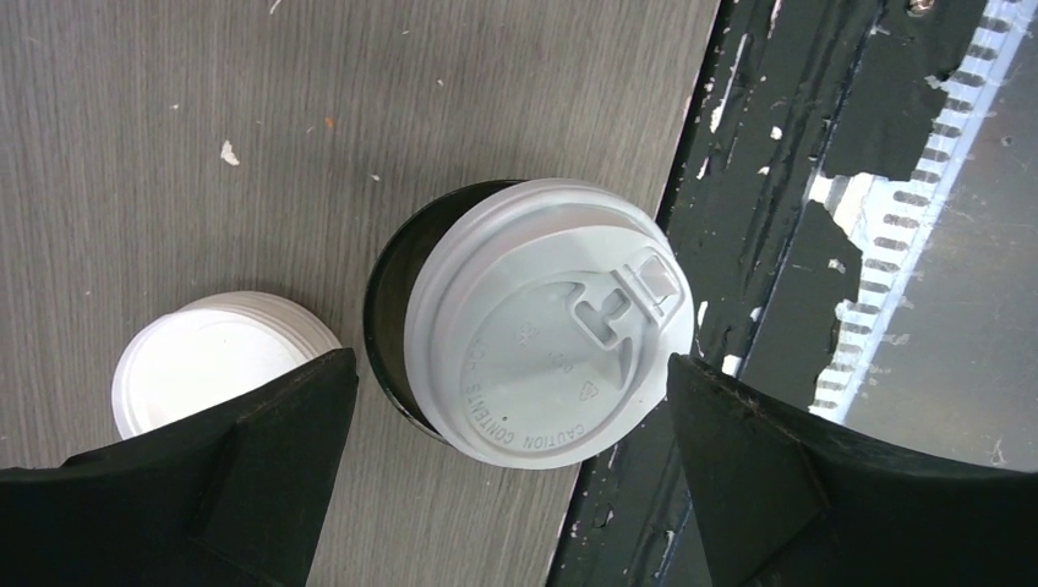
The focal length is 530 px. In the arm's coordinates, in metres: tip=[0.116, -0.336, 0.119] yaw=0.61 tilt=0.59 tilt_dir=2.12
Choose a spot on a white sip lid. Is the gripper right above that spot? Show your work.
White sip lid: pixel (550, 323)
Going straight down, the gripper lands at: (510, 360)
Offset right in the picture ≈ 0.010 m
Offset up in the picture ≈ 0.011 m
Picture right, in the arm's axes = (cos(yaw), sin(yaw)) = (cos(0.61), sin(0.61)) = (0.820, 0.573)
Picture up, in the arm's axes = (-sin(yaw), cos(yaw)) = (-0.573, 0.820)
Move = offset right × picture right + offset up × picture up = 0.010 × (0.820, 0.573) + 0.011 × (-0.573, 0.820) = (0.002, 0.015) m
Goal = tip + move = (0.116, -0.336) + (0.002, 0.015) = (0.118, -0.321) m
Length of the move = √(0.002² + 0.015²) = 0.015 m
Lined up (within 0.02 m)? 0.015 < 0.02, so yes
